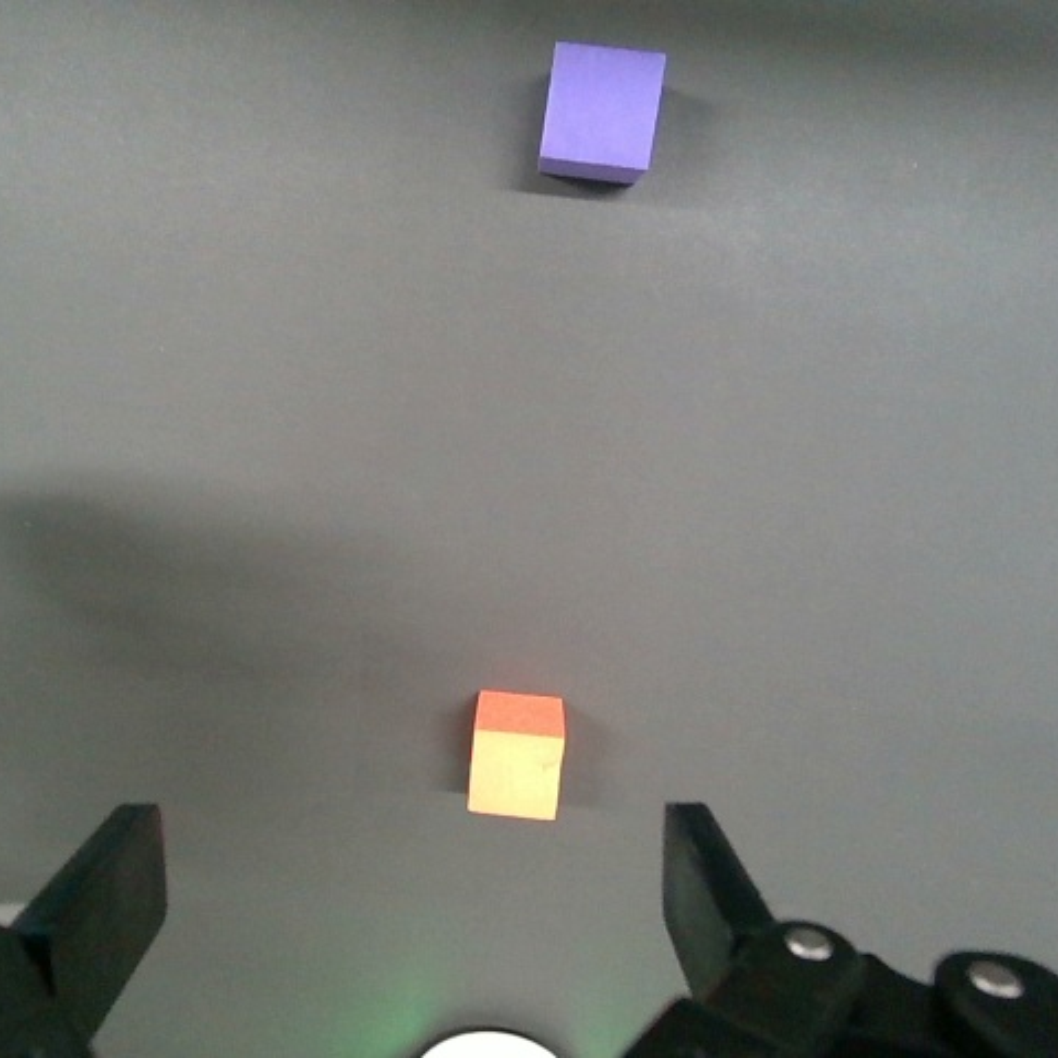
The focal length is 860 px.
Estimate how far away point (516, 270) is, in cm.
55.0
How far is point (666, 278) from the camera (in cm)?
54.4
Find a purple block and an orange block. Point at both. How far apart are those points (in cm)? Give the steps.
Purple block: pixel (607, 89), depth ≈ 47.6 cm
Orange block: pixel (519, 732), depth ≈ 56.7 cm
Gap across the image ≈ 38.5 cm
Depth gap = 56.7 − 47.6 = 9.1 cm
Distance = √(gap across the image² + depth gap²) = √(38.5² + 9.1²) = 39.6 cm
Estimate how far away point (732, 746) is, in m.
0.62
